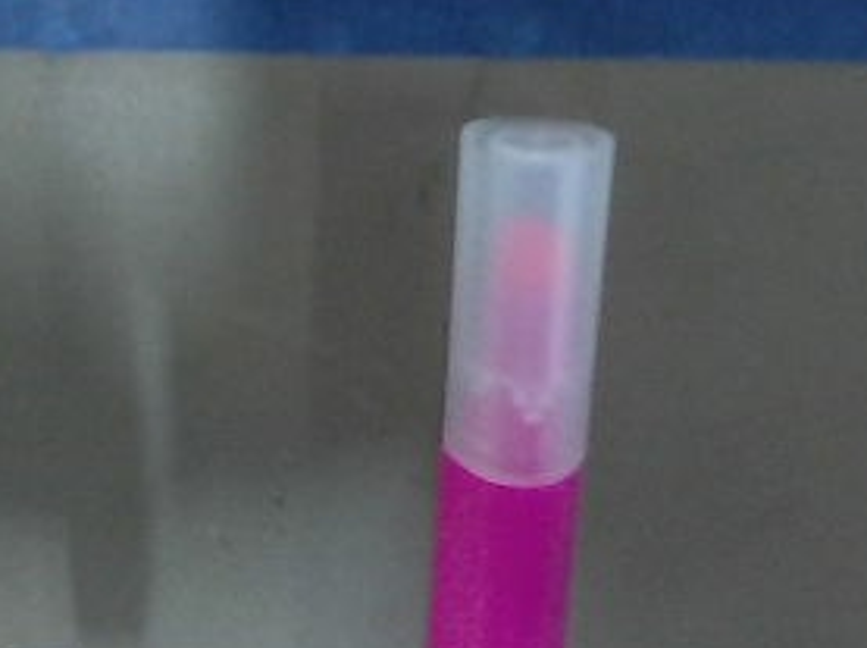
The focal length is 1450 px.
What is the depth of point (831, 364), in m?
0.164
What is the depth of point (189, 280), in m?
0.159
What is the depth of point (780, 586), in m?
0.171
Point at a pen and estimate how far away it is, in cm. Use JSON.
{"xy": [533, 173], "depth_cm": 15.1}
